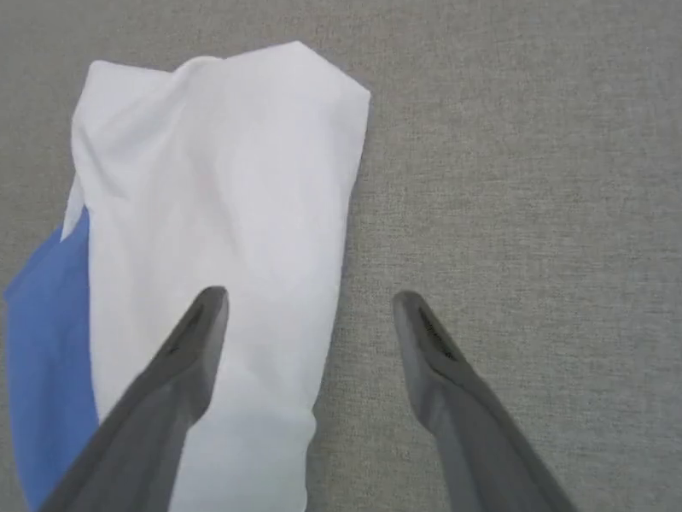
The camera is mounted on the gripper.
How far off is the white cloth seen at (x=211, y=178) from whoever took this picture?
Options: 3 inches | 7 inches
7 inches
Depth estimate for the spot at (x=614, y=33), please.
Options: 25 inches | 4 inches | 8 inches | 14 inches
8 inches
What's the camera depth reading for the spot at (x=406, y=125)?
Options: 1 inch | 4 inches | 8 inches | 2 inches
8 inches
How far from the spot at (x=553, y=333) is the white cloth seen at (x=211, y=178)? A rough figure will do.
6 inches
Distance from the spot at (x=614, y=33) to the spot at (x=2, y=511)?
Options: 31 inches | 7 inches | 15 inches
15 inches
